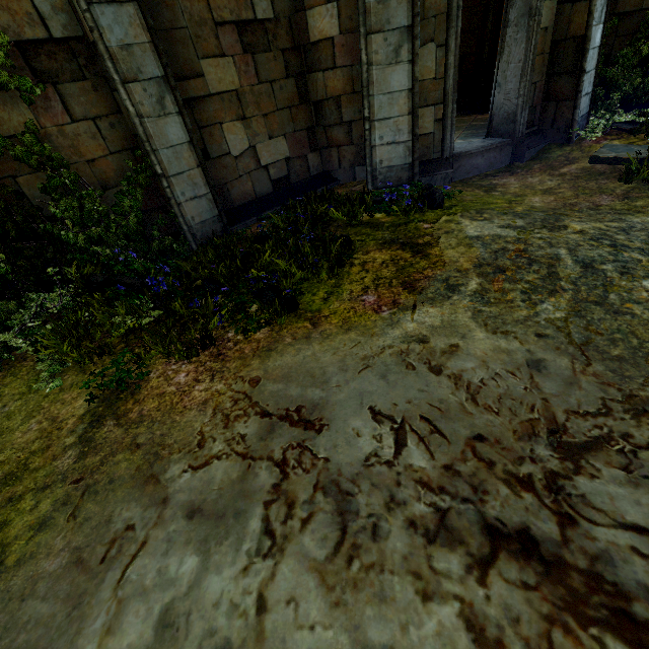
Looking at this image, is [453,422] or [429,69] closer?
[453,422]

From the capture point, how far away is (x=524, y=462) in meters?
2.03

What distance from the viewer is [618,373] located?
2422mm

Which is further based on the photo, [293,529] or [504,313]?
[504,313]

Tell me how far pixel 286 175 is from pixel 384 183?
6.64 feet

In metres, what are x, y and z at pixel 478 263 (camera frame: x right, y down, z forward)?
(1.83, -0.73, 3.87)

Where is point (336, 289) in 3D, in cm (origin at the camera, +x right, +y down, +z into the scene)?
(14, -42, 388)

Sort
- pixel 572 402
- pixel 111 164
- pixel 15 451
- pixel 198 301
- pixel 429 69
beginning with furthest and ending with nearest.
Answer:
pixel 429 69 → pixel 111 164 → pixel 198 301 → pixel 15 451 → pixel 572 402

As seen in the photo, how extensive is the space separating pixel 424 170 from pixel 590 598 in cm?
701

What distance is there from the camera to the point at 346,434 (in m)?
2.37

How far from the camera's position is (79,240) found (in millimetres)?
4445

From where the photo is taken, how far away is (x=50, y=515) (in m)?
2.22

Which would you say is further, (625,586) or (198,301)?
(198,301)

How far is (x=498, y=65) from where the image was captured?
688cm

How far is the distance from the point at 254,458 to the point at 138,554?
832 mm

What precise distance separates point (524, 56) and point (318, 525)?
881 centimetres

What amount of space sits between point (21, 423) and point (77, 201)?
10.2ft

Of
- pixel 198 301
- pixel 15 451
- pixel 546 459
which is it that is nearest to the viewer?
pixel 546 459

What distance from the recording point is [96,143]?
4605mm

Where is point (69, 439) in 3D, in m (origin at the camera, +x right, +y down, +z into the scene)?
(-2.13, 0.96, 2.71)

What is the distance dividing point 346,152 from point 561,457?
6.75m

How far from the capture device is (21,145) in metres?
4.13

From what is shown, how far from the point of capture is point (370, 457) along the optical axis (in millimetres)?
2203
